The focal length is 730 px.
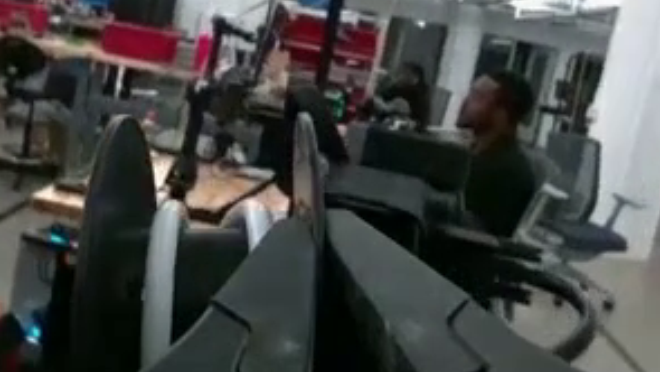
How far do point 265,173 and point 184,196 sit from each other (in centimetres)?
64.8

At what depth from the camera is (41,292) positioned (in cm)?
259.3

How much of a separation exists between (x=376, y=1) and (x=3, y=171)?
314.0 cm

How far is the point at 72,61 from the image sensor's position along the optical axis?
4.931 meters

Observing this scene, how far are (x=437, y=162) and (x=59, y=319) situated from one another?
98.35 inches

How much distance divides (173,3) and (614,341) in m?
3.709

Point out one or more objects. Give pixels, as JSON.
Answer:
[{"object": "disc", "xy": [119, 247]}]

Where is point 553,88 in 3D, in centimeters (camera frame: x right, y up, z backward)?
(163.4, 73.1, -550.4)

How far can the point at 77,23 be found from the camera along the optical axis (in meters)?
5.170

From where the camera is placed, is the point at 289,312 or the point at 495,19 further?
the point at 495,19

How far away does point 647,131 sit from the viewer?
16.913 ft

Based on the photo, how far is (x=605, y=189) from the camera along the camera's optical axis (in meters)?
5.312

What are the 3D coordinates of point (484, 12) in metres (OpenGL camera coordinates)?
(1.148, 1.314, -5.507)

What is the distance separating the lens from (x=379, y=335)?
0.253ft

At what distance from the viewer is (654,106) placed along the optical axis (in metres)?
5.122

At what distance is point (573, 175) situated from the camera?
5.218m

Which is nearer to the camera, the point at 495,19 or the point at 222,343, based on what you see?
the point at 222,343
